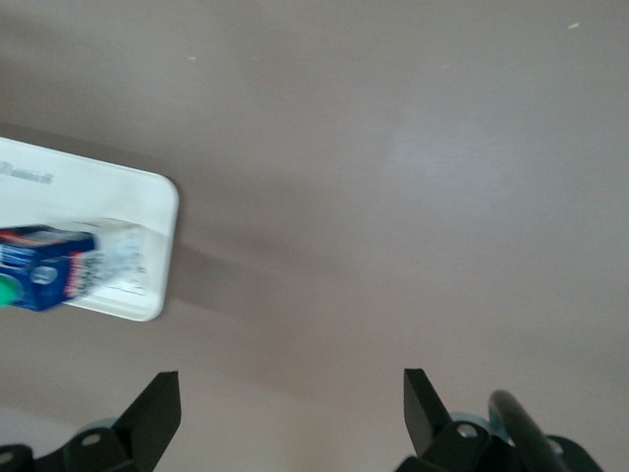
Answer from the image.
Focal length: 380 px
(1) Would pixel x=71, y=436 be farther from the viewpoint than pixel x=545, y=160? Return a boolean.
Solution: true
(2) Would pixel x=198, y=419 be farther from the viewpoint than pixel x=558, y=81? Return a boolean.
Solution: true
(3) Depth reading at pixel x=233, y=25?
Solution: I'd say 48.5 centimeters.
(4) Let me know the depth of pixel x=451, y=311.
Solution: 53.5 centimeters from the camera.
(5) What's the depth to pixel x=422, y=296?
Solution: Close to 53.4 centimeters.
